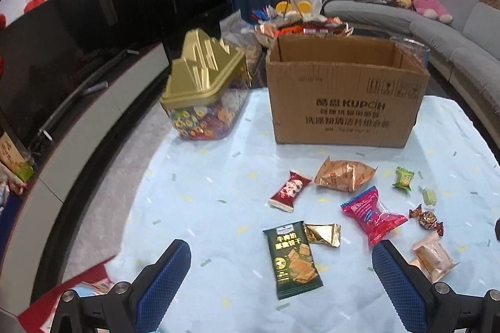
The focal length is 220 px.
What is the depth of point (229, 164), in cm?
35.9
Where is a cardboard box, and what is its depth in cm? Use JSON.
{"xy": [353, 90], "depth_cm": 27.5}
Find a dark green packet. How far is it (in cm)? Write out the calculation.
Pixel: (297, 276)
Endpoints: (272, 264), (311, 254)
Size in the image = sqrt((311 - 272)^2 + (264 - 254)^2) = 40 px
Physical size: about 4.6 cm
Depth = focal length * physical size / size in the image = 220 * 4.6 / 40 = 25.3 cm
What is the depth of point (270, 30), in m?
0.51
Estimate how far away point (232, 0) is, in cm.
190.5
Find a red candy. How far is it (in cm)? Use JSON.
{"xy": [373, 217], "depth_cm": 24.6}
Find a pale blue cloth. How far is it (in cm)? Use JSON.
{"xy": [204, 194], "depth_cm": 32.6}
